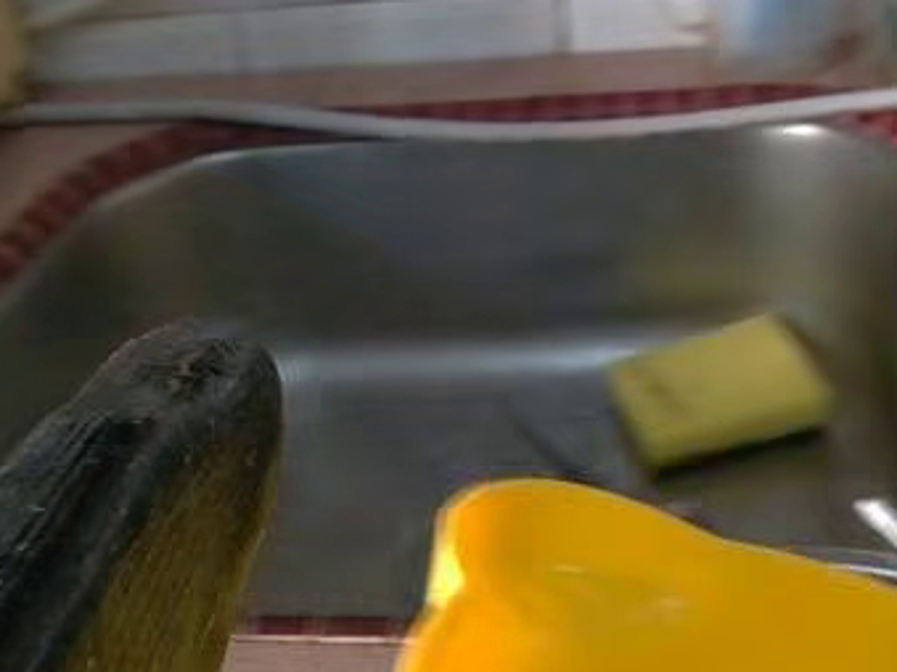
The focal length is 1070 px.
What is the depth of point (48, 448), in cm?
7.2
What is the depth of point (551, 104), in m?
0.538
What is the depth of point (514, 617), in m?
0.158
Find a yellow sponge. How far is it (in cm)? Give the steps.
Position in the image: (734, 387)
Endpoints: (627, 423), (813, 363)
Span in the image = sqrt((813 - 627)**2 + (423 - 363)**2) = 195 px
Real span ~ 9.7 cm
Distance = focal length * real span / span in the image = 1070 * 9.7 / 195 = 53.2 cm
